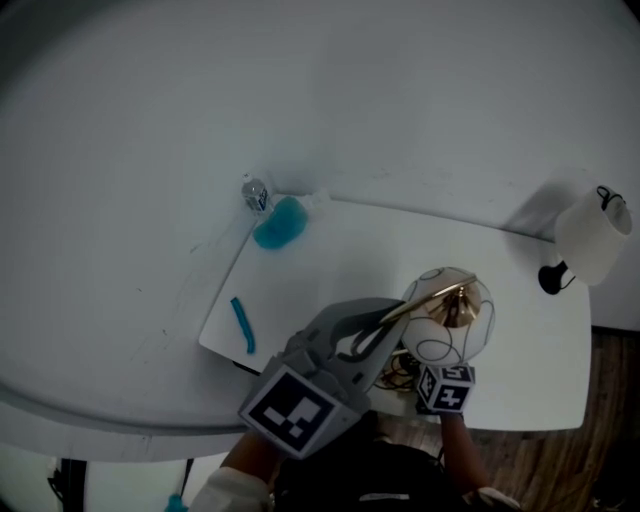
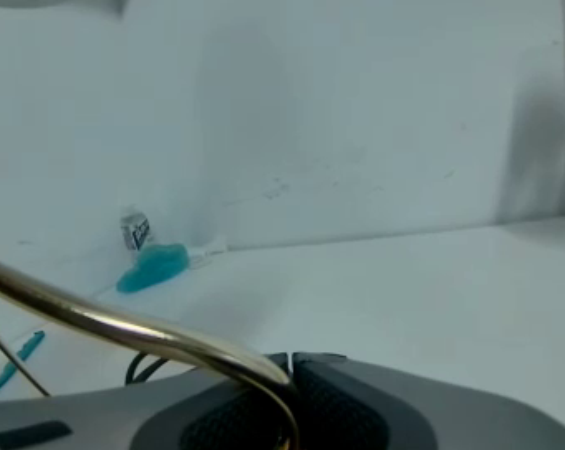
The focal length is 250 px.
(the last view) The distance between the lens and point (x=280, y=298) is 0.336 m.
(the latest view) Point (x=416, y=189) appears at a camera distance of 0.417 m.
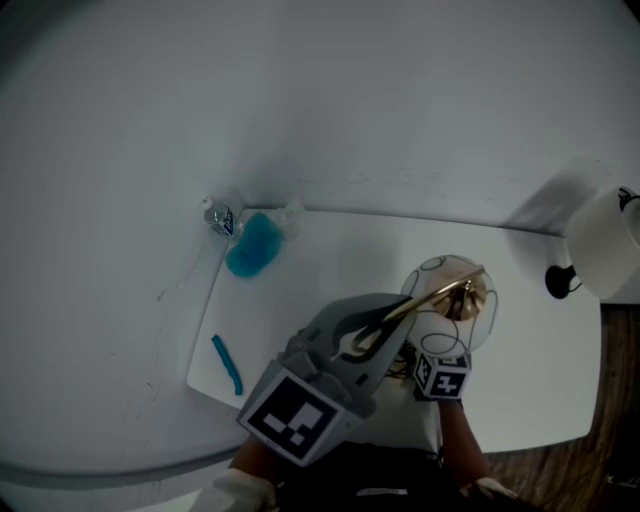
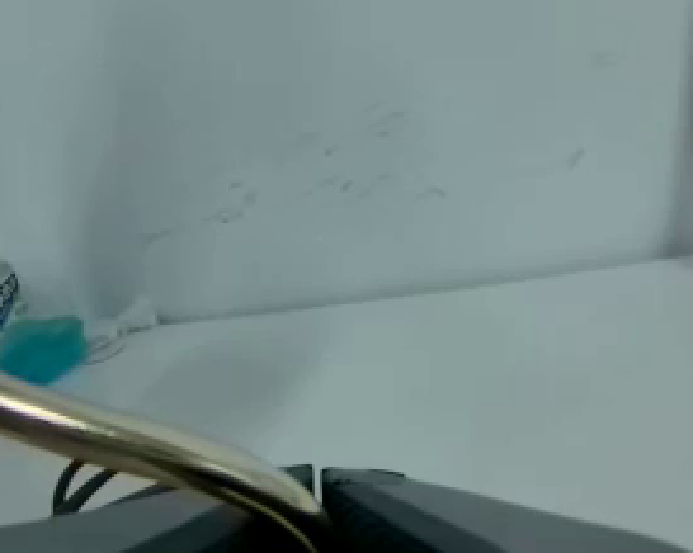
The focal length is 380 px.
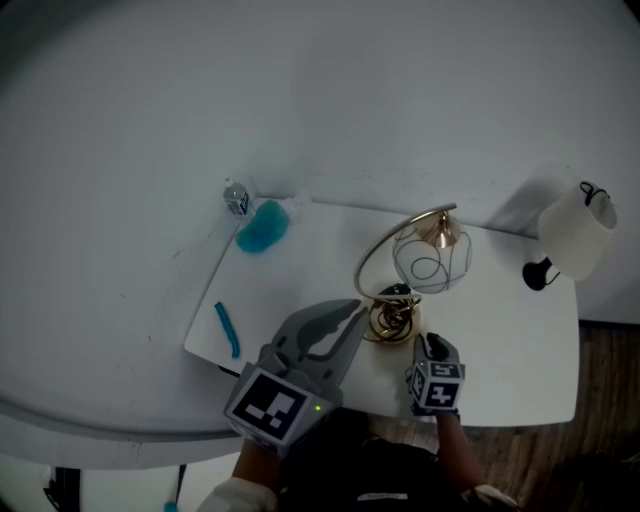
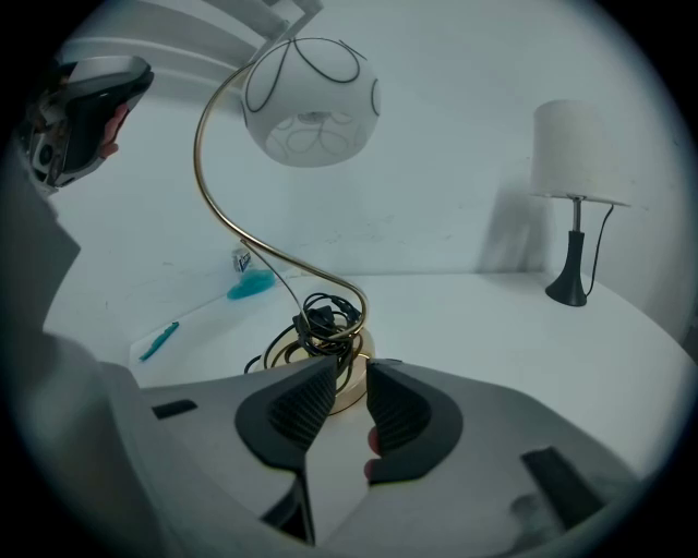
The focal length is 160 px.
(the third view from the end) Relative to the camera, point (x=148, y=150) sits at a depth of 0.410 m.
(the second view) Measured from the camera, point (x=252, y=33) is 0.450 m away.
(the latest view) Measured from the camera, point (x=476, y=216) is 0.351 m away.
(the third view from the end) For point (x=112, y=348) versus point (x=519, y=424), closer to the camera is point (x=519, y=424).
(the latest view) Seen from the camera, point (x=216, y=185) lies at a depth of 0.481 m.
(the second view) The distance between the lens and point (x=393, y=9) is 0.335 m.
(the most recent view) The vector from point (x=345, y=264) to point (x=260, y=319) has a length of 0.312 m.
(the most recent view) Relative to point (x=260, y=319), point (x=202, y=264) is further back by 0.125 m.
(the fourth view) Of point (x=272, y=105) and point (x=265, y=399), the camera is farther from point (x=272, y=105).
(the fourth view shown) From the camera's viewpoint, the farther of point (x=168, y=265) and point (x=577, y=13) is point (x=168, y=265).
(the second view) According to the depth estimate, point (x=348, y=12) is 0.367 m from the camera.
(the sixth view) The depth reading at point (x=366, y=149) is 0.395 m.
